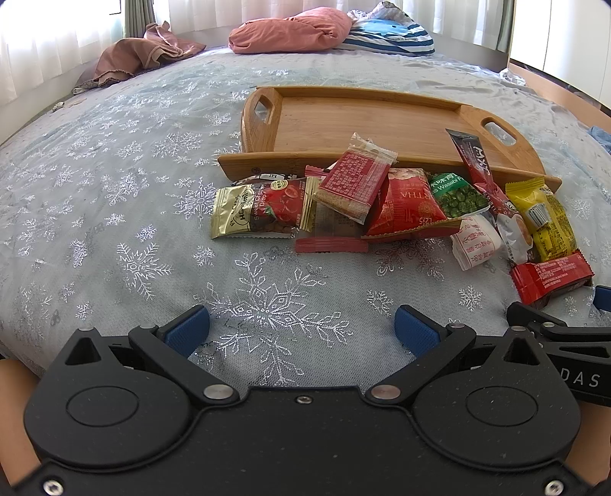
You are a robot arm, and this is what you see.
Need depth of the spot at pixel (x=438, y=23) from the camera. Reply in plain English.
The spot at pixel (x=438, y=23) lies at roughly 118.1 cm from the camera.
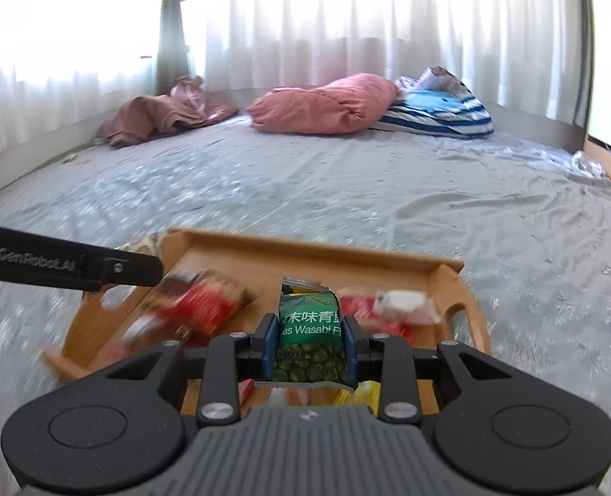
Need depth of the spot at pixel (x=189, y=25) from the camera. Reply in plain English.
The spot at pixel (x=189, y=25) lies at roughly 139.2 cm from the camera.
